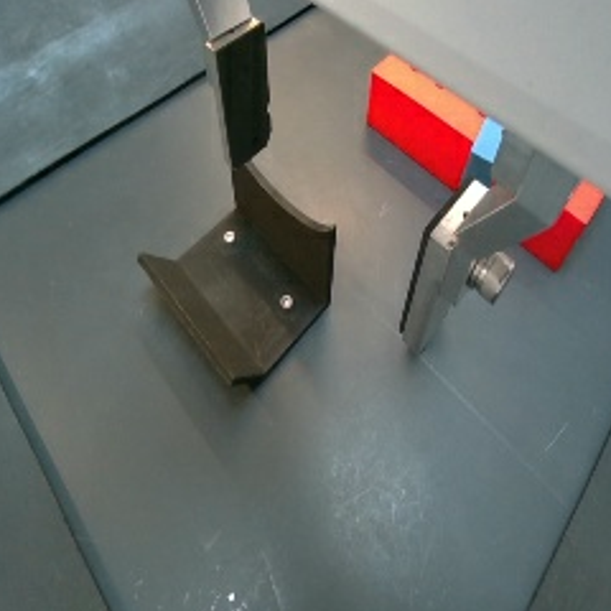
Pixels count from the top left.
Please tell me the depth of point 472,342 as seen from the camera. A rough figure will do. 33 cm
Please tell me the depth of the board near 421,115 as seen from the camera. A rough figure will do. 39 cm
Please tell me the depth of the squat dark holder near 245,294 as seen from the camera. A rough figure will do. 34 cm
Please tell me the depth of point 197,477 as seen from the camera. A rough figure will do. 28 cm
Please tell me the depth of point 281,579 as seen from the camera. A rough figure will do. 26 cm
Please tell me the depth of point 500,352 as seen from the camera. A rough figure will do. 33 cm
